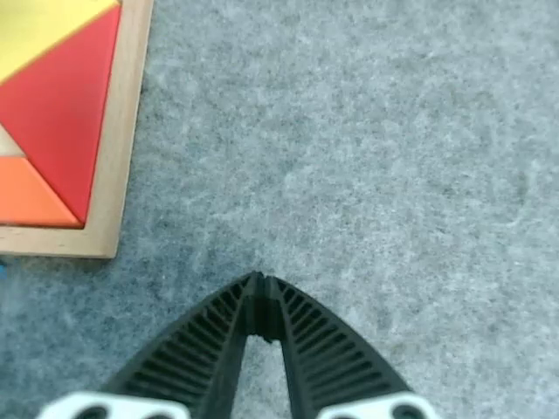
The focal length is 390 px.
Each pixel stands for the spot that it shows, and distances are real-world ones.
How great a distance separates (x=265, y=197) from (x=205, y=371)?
82 millimetres

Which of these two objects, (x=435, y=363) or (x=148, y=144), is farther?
(x=148, y=144)

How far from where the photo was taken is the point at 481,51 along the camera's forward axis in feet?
0.593

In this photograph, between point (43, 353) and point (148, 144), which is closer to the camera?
point (43, 353)

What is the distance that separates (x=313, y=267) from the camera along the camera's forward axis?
151mm

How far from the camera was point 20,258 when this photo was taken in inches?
5.88

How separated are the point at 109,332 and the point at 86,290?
18mm

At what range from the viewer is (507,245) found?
0.510 feet

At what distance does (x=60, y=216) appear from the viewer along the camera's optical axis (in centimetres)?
14.4

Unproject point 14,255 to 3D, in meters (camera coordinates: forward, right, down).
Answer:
(0.150, -0.104, 0.017)

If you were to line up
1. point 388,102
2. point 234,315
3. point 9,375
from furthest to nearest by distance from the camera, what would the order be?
point 388,102 > point 9,375 > point 234,315

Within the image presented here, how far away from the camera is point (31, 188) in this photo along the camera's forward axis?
0.147 metres

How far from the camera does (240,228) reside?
0.505ft

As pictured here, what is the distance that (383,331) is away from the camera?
0.146 metres

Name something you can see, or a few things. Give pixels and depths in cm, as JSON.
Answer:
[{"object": "tray", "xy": [122, 158], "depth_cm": 15.4}]

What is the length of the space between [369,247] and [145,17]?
0.137m

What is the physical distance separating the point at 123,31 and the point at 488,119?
0.526 feet

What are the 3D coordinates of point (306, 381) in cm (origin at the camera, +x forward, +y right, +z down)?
(8.5, 0.4, 3.7)
